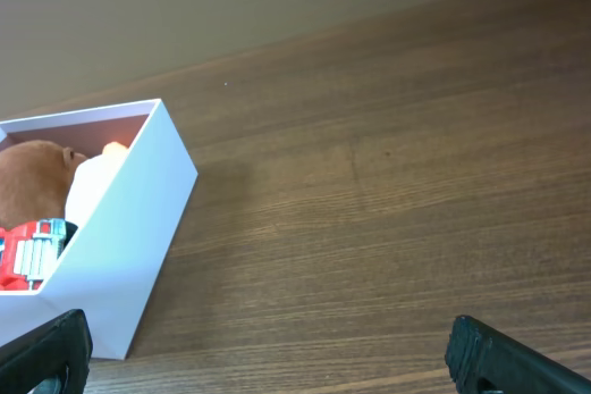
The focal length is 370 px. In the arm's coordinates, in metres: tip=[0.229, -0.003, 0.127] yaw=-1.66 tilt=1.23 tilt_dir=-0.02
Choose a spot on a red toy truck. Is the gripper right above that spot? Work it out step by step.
Red toy truck: at (2, 259)
Where the gripper would land: below the image
Error right in the image ≈ -0.187 m
Error up in the image ≈ 0.089 m
Image right, in the arm's axes = (cos(yaw), sin(yaw)) = (cos(-1.66), sin(-1.66)) = (-0.089, -0.996)
Image up, in the arm's axes = (-sin(yaw), cos(yaw)) = (0.996, -0.089)
Move = error right * image right + error up * image up = -0.187 * (-0.089, -0.996) + 0.089 * (0.996, -0.089) = (0.105, 0.178) m
New position = tip + move = (0.229, -0.003) + (0.105, 0.178) = (0.334, 0.175) m
Distance to move = sqrt(0.105^2 + 0.178^2) = 0.207 m
Lined up (within 0.02 m)? 0.207 >= 0.02, so no
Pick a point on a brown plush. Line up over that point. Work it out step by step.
Brown plush: at (23, 179)
Where the gripper would land: below the image
Error right in the image ≈ -0.233 m
Error up in the image ≈ 0.183 m
Image right, in the arm's axes = (cos(yaw), sin(yaw)) = (cos(-1.66), sin(-1.66)) = (-0.089, -0.996)
Image up, in the arm's axes = (-sin(yaw), cos(yaw)) = (0.996, -0.089)
Move = error right * image right + error up * image up = -0.233 * (-0.089, -0.996) + 0.183 * (0.996, -0.089) = (0.203, 0.216) m
New position = tip + move = (0.229, -0.003) + (0.203, 0.216) = (0.432, 0.213) m
Distance to move = sqrt(0.203^2 + 0.216^2) = 0.296 m
Lined up before moving (within 0.02 m)? 0.296 >= 0.02, so no
